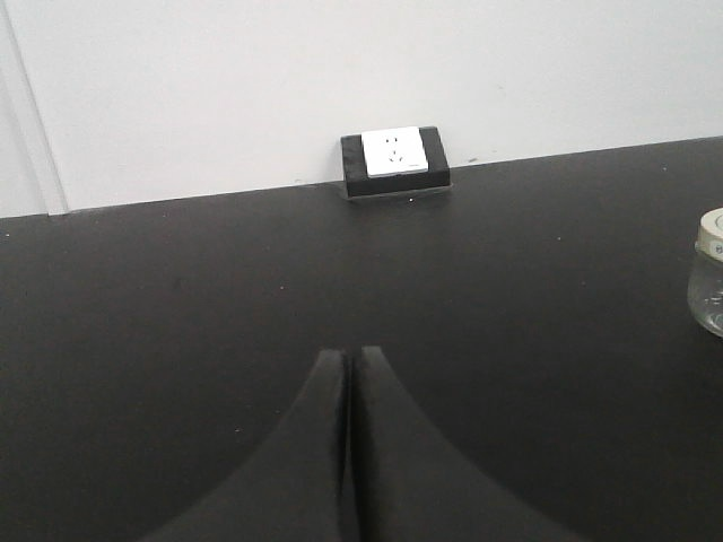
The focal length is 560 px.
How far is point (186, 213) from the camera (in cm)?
78.1
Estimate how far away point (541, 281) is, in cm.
50.7
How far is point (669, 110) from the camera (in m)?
0.862
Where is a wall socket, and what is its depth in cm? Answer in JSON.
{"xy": [395, 149], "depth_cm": 79.6}
